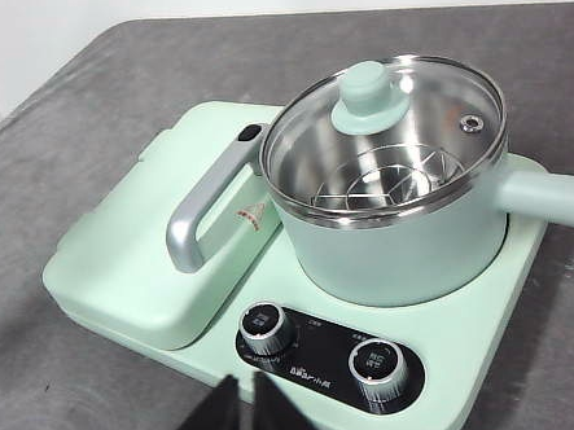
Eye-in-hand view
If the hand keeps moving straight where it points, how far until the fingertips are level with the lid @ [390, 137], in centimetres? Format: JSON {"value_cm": 26.3}
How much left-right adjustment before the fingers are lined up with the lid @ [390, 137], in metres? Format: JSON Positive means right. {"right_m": 0.092}
